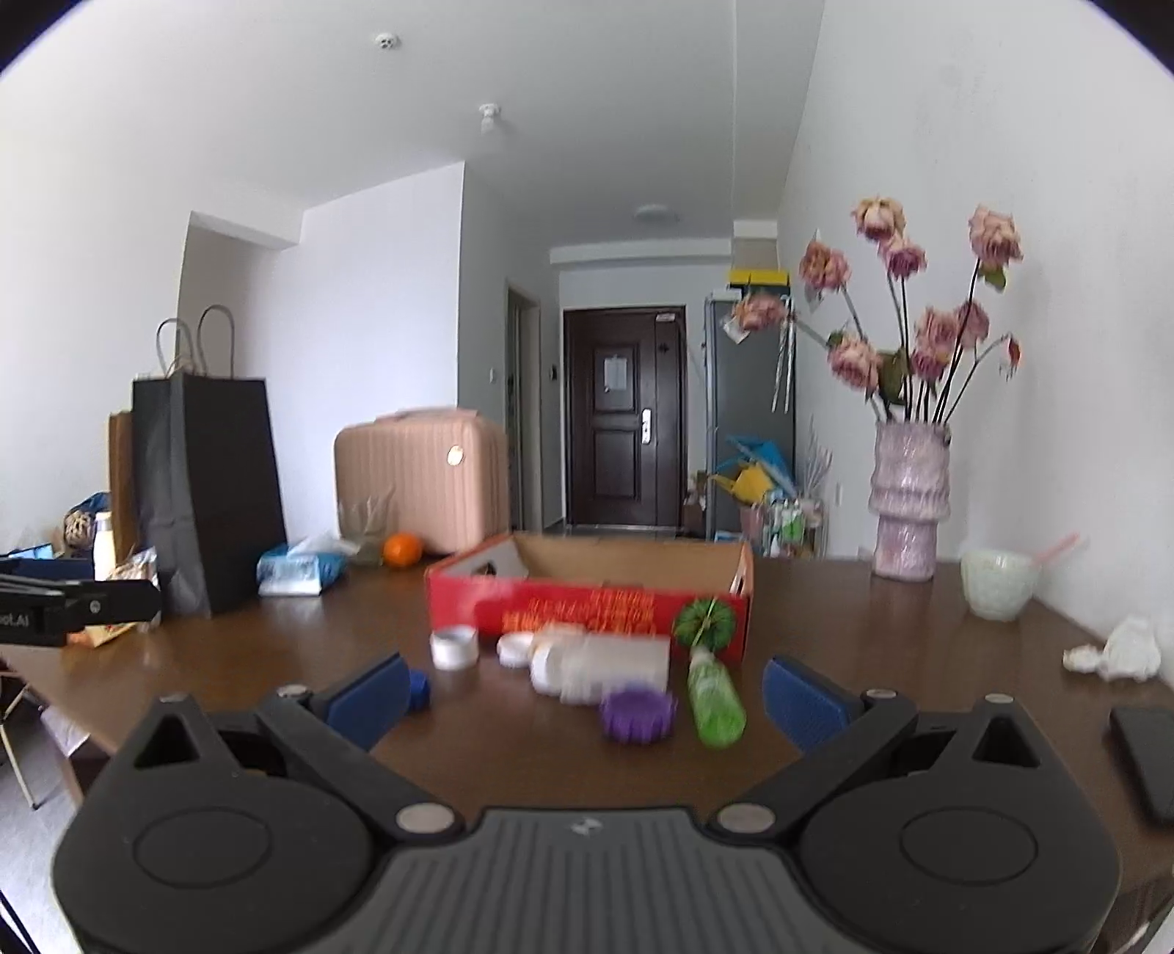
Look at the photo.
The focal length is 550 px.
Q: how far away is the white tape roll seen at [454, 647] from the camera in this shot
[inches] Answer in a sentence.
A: The white tape roll seen at [454, 647] is at a depth of 19.0 in.
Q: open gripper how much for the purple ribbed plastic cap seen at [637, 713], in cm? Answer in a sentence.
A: Side to side, the width of the purple ribbed plastic cap seen at [637, 713] is about 5.1 cm.
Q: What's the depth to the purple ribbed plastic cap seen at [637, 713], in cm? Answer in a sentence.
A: The camera is separated from the purple ribbed plastic cap seen at [637, 713] by 36.3 cm.
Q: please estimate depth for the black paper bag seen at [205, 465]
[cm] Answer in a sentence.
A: In camera coordinates, the black paper bag seen at [205, 465] has a depth of 58.7 cm.
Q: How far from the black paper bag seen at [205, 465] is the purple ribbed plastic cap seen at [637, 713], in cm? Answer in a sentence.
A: The distance from the purple ribbed plastic cap seen at [637, 713] to the black paper bag seen at [205, 465] is 62.0 cm.
